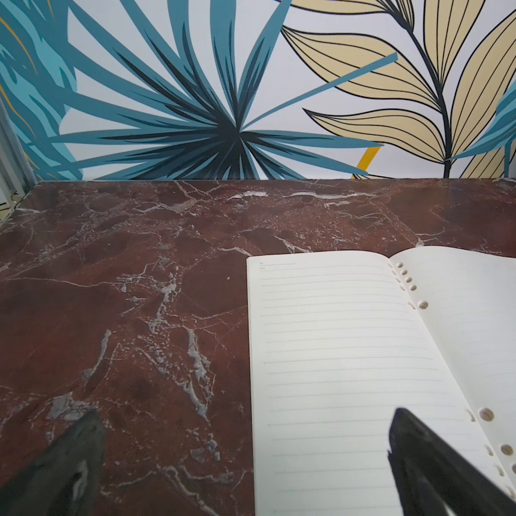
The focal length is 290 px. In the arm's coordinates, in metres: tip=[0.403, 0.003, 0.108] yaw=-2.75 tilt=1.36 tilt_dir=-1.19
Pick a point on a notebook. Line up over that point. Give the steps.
Notebook: pixel (442, 332)
Spot straight below the gripper: (235, 504)
Error right in the image ≈ 0.169 m
Error up in the image ≈ 0.106 m
Image right, in the arm's axes = (cos(yaw), sin(yaw)) = (cos(-2.75), sin(-2.75)) = (-0.924, -0.382)
Image up, in the arm's axes = (-sin(yaw), cos(yaw)) = (0.382, -0.924)
Move = error right * image right + error up * image up = 0.169 * (-0.924, -0.382) + 0.106 * (0.382, -0.924) = (-0.116, -0.163) m
New position = tip + move = (0.403, 0.003) + (-0.116, -0.163) = (0.287, -0.160) m
Distance to move = sqrt((-0.116)^2 + (-0.163)^2) = 0.200 m
Lined up before the move (within 0.02 m)? 0.200 >= 0.02, so no
